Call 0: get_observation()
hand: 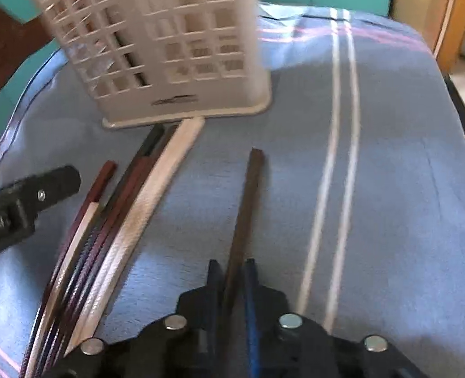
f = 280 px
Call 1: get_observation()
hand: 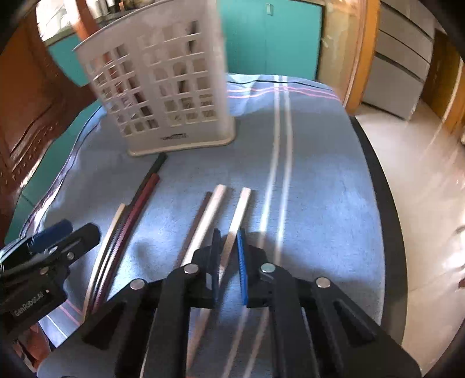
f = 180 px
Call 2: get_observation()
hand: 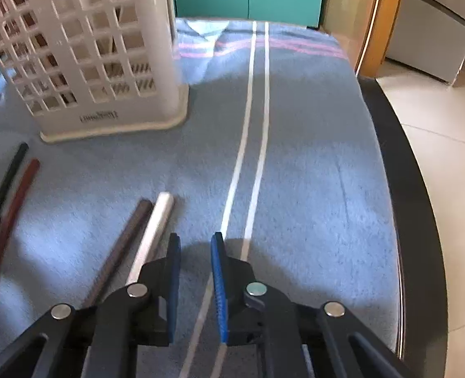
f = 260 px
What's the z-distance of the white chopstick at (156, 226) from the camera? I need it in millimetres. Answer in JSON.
{"result_mm": 132}
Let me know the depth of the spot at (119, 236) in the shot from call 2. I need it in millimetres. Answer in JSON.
{"result_mm": 131}
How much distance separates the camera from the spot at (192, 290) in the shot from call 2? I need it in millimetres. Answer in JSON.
{"result_mm": 117}
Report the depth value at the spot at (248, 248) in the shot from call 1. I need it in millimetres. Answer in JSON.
{"result_mm": 97}
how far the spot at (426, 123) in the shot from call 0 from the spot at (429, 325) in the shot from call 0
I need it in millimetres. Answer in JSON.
{"result_mm": 126}
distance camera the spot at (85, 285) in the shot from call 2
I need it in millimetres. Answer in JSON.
{"result_mm": 114}
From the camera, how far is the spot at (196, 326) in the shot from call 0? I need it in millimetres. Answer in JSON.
{"result_mm": 78}
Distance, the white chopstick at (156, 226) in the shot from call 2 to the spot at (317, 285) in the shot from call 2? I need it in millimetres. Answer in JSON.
{"result_mm": 89}
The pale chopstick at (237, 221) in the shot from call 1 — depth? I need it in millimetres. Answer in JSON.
{"result_mm": 133}
